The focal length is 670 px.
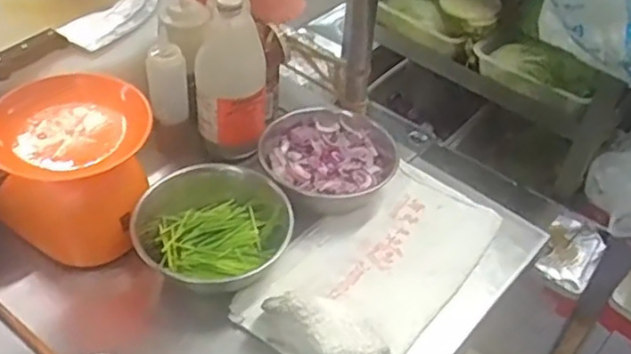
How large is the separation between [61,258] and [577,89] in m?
1.04

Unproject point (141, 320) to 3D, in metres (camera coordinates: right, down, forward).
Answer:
(-0.187, 0.154, 0.731)

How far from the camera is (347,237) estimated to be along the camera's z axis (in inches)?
31.31

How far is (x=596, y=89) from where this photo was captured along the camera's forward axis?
1.27m

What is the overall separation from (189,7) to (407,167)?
341 mm

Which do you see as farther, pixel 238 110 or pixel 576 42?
pixel 576 42

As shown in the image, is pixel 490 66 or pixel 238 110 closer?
pixel 238 110

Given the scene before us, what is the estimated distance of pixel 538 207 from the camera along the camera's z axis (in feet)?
4.97

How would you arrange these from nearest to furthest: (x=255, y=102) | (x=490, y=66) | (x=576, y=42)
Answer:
(x=255, y=102), (x=576, y=42), (x=490, y=66)

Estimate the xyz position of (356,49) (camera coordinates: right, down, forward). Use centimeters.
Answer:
(5.2, -16.4, 85.9)

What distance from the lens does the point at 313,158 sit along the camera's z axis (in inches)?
32.20

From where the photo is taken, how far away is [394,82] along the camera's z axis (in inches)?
69.76

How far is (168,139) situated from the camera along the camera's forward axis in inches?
34.41

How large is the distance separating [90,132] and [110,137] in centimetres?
2.2

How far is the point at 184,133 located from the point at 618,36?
0.65m

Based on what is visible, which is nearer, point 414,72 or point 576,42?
point 576,42

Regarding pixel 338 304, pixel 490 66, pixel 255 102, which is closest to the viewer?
pixel 338 304

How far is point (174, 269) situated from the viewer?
0.70 metres

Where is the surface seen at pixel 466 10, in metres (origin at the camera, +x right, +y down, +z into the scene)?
(0.324, -0.358, 1.430)

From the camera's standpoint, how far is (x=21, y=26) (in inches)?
36.22

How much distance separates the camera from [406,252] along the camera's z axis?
78.2 cm

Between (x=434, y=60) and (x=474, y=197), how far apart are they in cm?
84.5

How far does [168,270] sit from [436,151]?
3.325ft
